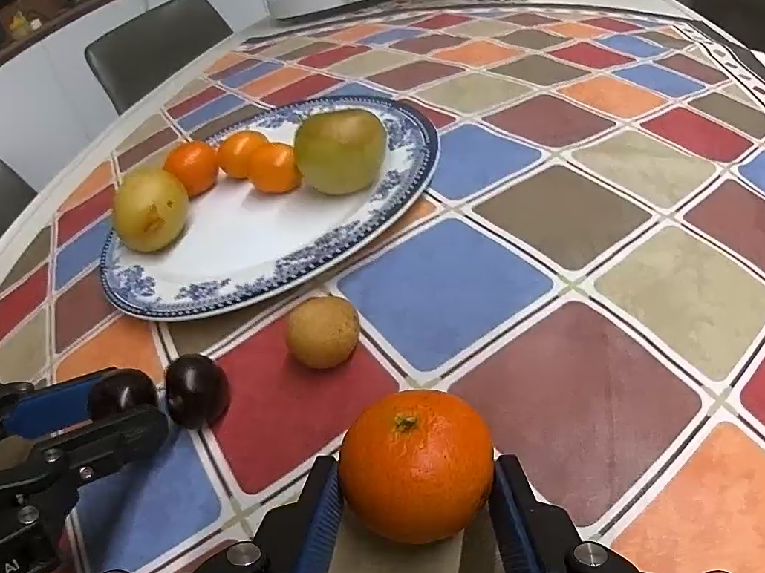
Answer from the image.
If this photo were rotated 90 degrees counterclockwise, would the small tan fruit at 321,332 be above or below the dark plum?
Above

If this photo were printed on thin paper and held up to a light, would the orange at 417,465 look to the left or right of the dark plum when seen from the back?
Left

